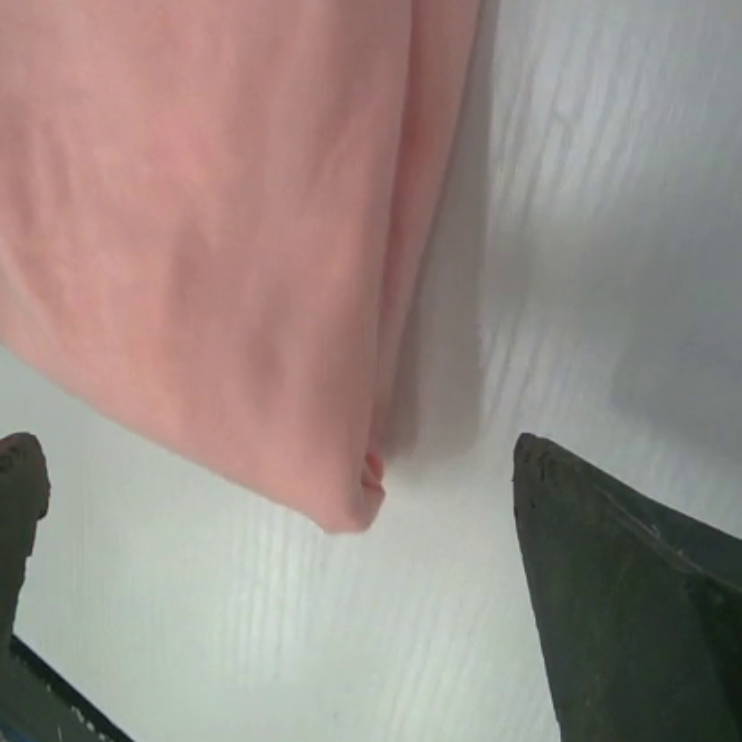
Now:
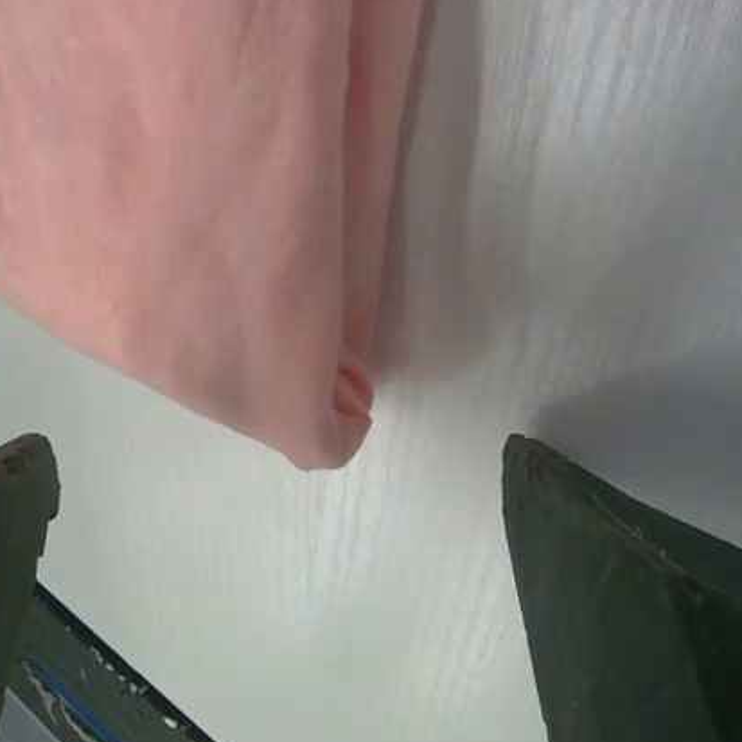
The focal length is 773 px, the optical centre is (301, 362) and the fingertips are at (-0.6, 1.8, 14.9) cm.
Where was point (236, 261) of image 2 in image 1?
[280, 359]
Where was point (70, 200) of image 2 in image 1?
[134, 298]
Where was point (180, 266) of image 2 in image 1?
[235, 361]
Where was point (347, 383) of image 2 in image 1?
[366, 463]
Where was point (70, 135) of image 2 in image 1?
[139, 246]
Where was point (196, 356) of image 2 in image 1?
[243, 436]
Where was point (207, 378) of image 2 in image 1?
[251, 455]
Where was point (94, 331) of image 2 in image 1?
[145, 409]
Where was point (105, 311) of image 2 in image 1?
[159, 393]
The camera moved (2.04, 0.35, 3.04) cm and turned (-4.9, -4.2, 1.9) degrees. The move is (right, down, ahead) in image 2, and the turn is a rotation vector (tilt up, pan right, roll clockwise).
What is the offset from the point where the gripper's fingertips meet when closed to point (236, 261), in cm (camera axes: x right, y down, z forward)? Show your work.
Match in image 1: (280, 359)
Lens distortion: small
Without the rotation = (280, 359) rotated by (4.9, 4.2, -1.9) degrees = (336, 292)
Disparity in x = 336 - 236 = 100 px
Pixels from centre = 336 - 301 = 35 px
Depth = (focal length * move right - pixels from centre * move ahead) / disparity = (773 * 2.04 - 35 * 3.04) / 100 = (1576.92 - 106.4) / 100 = 1470.52 / 100 = 14.7 cm
Right of the camera = (x - centre x) * depth / focal length = (236 - 301) * 14.7 / 773 = -1.2 cm
Down from the camera = (y - centre y) * depth / focal length = (261 - 362) * 14.7 / 773 = -1.9 cm
Offset = (right, down, depth) - fingertips = (-1.2, -1.9, 14.7) - (-0.6, 1.8, 14.9) = (-0.6, -3.7, -0.2) cm
Would the fingertips close on that exact spot? no
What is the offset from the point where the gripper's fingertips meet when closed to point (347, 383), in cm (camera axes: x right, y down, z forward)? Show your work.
Match in image 1: (366, 463)
Lens distortion: small
Without the rotation = (366, 463) rotated by (4.9, 4.2, -1.9) degrees = (425, 394)
Disparity in x = 425 - 347 = 78 px
Pixels from centre = 425 - 301 = 124 px
Depth = (focal length * move right - pixels from centre * move ahead) / disparity = (773 * 2.04 - 124 * 3.04) / 78 = (1576.92 - 376.96) / 78 = 1199.96 / 78 = 15.4 cm
Right of the camera = (x - centre x) * depth / focal length = (347 - 301) * 15.4 / 773 = 0.9 cm
Down from the camera = (y - centre y) * depth / focal length = (383 - 362) * 15.4 / 773 = 0.4 cm
Offset = (right, down, depth) - fingertips = (0.9, 0.4, 15.4) - (-0.6, 1.8, 14.9) = (1.5, -1.4, 0.5) cm
Would the fingertips close on that exact spot? maybe
